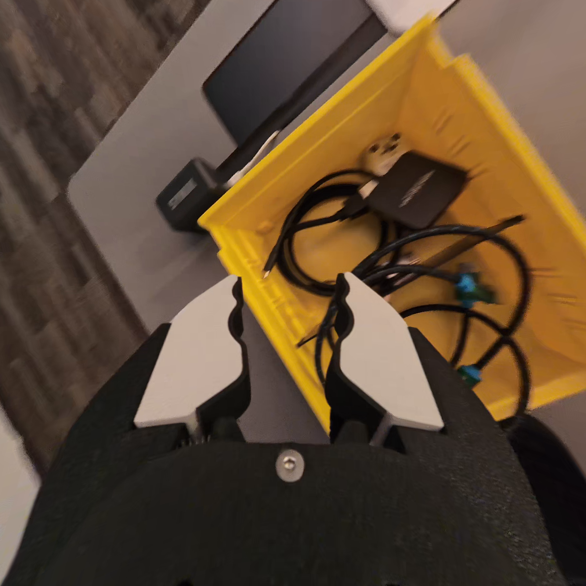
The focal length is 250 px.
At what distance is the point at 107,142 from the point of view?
1.176 ft

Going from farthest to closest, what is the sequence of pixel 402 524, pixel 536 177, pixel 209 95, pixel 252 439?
1. pixel 252 439
2. pixel 209 95
3. pixel 536 177
4. pixel 402 524

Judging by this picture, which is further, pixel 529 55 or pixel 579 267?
pixel 529 55

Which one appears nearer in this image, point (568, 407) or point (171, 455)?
point (171, 455)

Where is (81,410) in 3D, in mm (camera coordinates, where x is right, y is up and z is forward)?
(-1330, -738, 1543)

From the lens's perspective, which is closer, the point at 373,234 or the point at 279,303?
the point at 279,303

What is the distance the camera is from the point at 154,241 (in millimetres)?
355

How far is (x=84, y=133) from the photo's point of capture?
1287mm

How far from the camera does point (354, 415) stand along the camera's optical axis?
69 mm

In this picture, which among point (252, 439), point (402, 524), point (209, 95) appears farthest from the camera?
point (252, 439)

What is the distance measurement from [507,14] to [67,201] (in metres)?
1.880

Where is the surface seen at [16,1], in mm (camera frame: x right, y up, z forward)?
(-1481, 1559, 1314)

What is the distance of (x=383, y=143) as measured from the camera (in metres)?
0.241

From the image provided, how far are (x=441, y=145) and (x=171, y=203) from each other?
0.267 m

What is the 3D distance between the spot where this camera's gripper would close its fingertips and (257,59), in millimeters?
301

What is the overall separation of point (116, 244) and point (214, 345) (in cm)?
39.0

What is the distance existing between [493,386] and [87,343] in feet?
6.187

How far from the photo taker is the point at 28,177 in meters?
1.447

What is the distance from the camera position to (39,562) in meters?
0.040

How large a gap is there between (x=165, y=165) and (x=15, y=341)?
221.5 cm

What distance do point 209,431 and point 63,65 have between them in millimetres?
2073

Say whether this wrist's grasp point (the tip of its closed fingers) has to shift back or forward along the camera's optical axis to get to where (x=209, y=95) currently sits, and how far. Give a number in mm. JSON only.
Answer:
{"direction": "forward", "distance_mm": 163}

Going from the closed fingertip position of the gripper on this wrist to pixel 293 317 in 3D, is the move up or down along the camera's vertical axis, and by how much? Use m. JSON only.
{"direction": "down", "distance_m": 0.034}

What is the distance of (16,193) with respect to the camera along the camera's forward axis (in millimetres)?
1495

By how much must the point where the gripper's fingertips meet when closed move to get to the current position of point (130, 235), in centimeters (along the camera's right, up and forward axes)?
(-24.1, 7.7, 22.2)

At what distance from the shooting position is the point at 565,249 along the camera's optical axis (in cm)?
15.9

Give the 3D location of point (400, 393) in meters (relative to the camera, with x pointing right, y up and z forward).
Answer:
(0.030, -0.028, 0.068)
